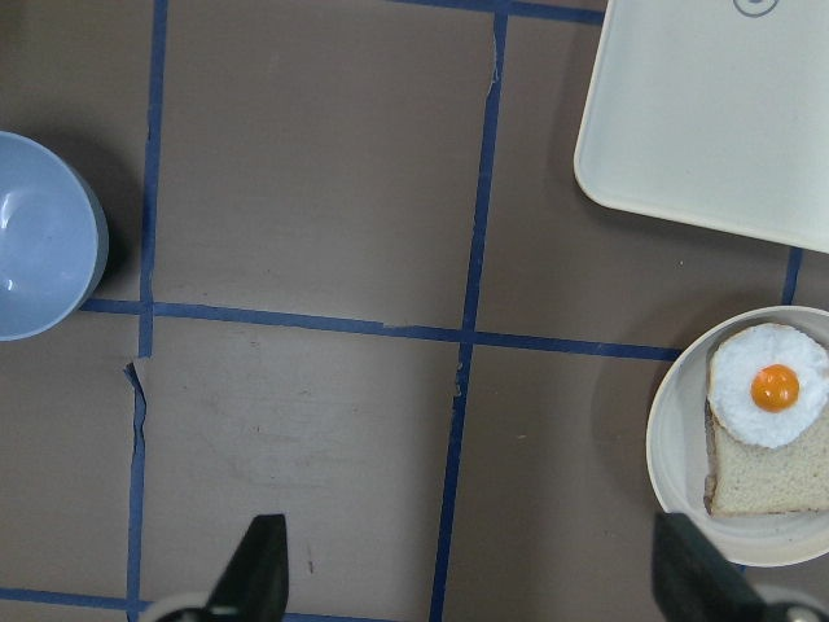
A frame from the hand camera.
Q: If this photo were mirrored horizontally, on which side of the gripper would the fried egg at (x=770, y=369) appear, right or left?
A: Left
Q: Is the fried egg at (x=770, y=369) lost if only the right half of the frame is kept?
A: No
